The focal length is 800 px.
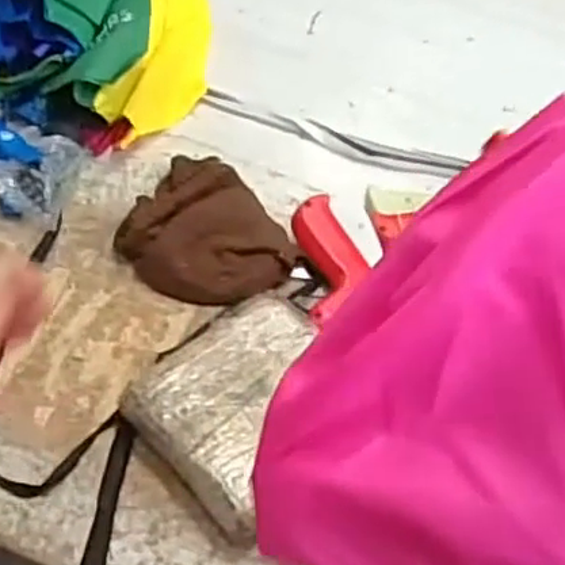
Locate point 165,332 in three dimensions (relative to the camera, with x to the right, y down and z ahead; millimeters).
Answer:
(-89, 38, 603)

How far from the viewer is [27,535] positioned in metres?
0.499

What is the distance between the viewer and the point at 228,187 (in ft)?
2.171

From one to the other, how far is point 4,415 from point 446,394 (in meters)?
0.356

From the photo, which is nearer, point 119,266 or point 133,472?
point 133,472

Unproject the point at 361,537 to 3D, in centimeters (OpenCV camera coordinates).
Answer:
(3.0, 9.9, 31.4)

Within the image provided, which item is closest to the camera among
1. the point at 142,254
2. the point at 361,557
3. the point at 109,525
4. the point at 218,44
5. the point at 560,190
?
the point at 560,190

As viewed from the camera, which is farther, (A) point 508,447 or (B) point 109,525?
(B) point 109,525

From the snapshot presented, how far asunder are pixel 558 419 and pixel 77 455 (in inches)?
13.72

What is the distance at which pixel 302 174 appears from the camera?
29.06 inches

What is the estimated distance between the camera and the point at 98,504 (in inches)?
20.21

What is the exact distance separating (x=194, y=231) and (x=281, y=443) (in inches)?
13.04

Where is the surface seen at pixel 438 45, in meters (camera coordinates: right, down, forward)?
(0.161, -0.249, 0.860)

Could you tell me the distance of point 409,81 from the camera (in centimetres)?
82.9

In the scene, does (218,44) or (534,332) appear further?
(218,44)

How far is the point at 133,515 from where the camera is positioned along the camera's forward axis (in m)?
0.514

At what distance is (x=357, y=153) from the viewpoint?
734mm

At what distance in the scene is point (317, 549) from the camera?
0.323 metres

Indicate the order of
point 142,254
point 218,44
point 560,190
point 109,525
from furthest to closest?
point 218,44 → point 142,254 → point 109,525 → point 560,190

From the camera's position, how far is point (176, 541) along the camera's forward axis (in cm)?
51.0

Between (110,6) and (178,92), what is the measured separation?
0.097 m

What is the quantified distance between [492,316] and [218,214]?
0.382m
